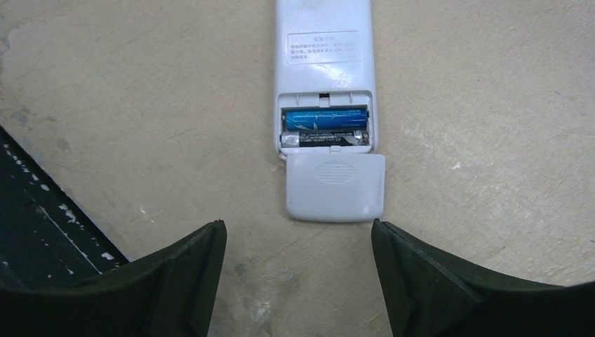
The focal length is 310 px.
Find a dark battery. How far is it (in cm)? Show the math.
Location: (306, 138)
Edge pixels: (280, 139), (368, 138)
Apparent size = √((368 - 280)² + (139 - 138)²) = 88 px
Actual size ≈ 4.5 cm
Depth = focal length · actual size / apparent size = 310 · 4.5 / 88 = 15.9 cm
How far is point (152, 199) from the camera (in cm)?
17.2
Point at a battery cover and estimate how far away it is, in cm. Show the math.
Location: (335, 180)
Edge pixels: (286, 187), (384, 187)
Apparent size = 384 - 286 = 98 px
Actual size ≈ 4.8 cm
Depth = focal length · actual size / apparent size = 310 · 4.8 / 98 = 15.2 cm
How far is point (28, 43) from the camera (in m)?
0.198
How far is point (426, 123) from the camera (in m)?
0.168
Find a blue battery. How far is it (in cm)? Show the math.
Location: (321, 119)
Edge pixels: (284, 120), (367, 118)
Apparent size = √((367 - 284)² + (120 - 118)²) = 83 px
Actual size ≈ 4.3 cm
Depth = focal length · actual size / apparent size = 310 · 4.3 / 83 = 16.1 cm
